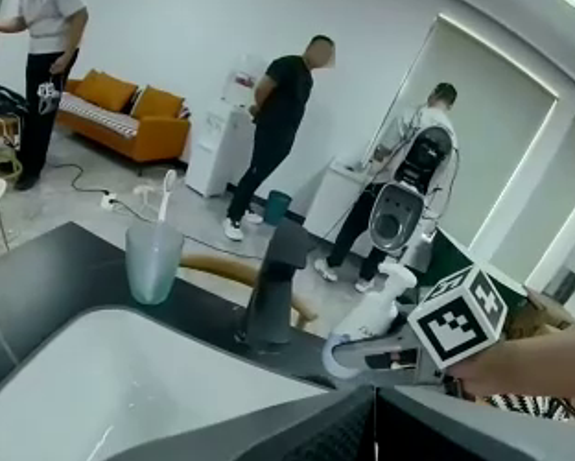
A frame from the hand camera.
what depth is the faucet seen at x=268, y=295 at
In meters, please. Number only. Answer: 0.328
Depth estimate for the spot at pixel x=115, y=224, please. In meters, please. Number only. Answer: 1.809
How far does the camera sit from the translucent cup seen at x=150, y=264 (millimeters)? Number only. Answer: 377
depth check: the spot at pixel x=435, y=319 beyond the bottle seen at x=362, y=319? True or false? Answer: False.
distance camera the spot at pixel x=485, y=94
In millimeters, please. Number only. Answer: 2129
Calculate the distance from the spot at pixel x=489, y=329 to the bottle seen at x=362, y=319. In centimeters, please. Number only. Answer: 15.1
